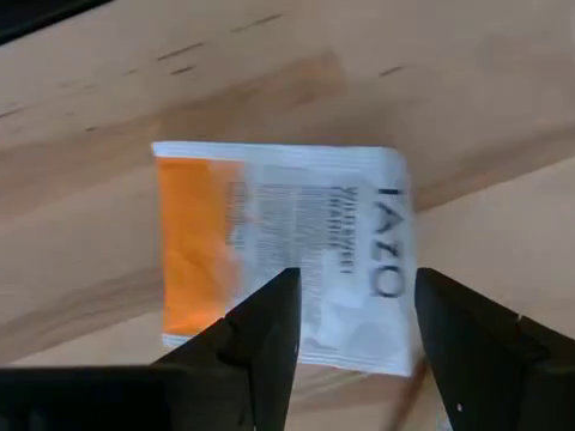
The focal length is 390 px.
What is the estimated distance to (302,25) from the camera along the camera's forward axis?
4.81 inches

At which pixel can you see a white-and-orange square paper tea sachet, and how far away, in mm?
[285,250], 124 mm

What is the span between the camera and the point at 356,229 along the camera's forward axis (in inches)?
4.81

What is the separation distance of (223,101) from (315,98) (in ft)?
0.10

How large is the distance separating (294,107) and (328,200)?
0.03 meters

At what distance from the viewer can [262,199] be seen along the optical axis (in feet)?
0.41

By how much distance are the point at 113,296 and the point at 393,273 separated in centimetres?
9.1

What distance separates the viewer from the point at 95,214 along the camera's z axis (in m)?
0.13

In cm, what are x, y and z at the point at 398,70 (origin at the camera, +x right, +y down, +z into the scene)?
(3.5, -4.6, 12.0)

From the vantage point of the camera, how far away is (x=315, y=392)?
12.8 centimetres

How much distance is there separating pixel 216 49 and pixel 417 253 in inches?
3.57

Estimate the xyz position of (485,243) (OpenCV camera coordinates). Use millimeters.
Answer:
(64, 9, 120)

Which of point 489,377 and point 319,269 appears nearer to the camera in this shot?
point 489,377

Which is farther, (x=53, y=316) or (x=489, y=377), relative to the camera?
(x=53, y=316)

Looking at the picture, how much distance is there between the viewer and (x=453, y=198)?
0.395ft

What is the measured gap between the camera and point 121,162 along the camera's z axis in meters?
0.13

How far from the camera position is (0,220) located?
0.445 ft
